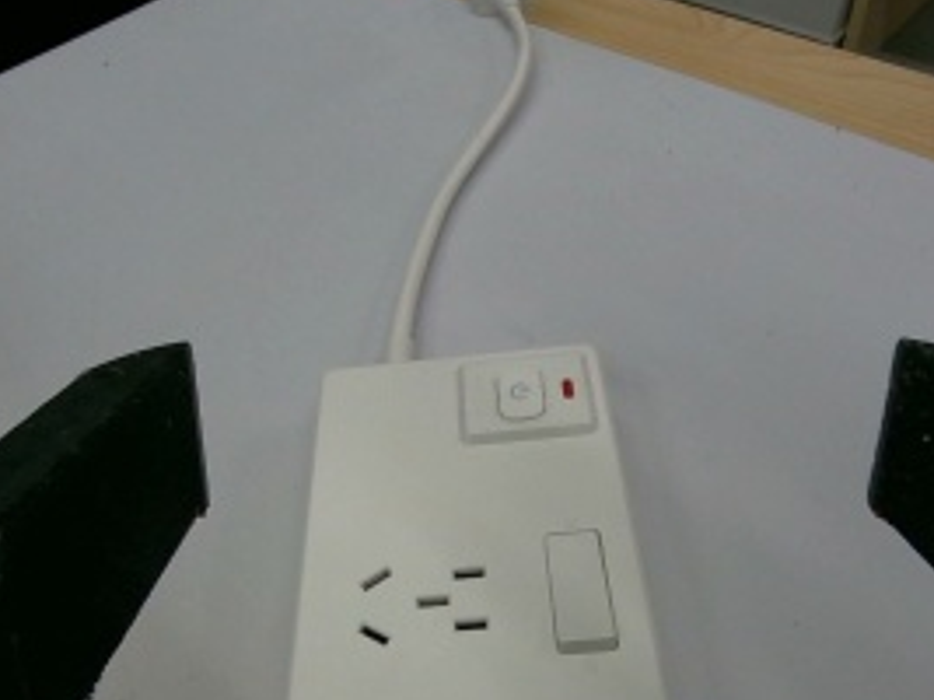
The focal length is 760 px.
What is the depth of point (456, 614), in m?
0.180
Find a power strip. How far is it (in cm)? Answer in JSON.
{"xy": [473, 621], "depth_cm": 17.9}
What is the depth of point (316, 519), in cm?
20.2
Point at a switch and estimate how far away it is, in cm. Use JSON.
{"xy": [571, 547], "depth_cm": 18.7}
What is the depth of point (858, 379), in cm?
24.0
